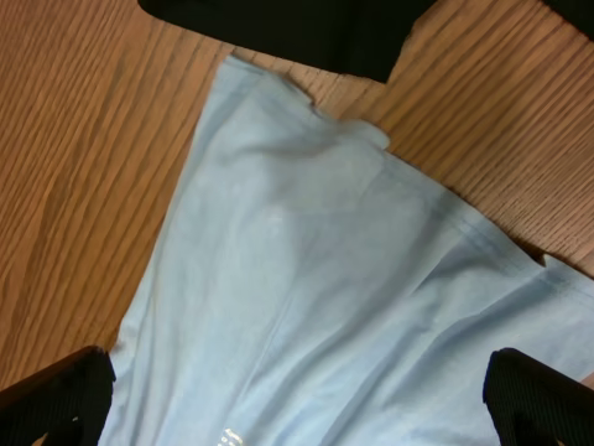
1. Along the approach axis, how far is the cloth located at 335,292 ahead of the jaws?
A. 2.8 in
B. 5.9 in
B. 5.9 in
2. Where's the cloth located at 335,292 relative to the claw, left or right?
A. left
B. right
B. right
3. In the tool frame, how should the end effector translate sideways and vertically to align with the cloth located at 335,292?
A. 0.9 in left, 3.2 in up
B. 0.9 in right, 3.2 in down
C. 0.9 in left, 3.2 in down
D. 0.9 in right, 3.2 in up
B. 0.9 in right, 3.2 in down
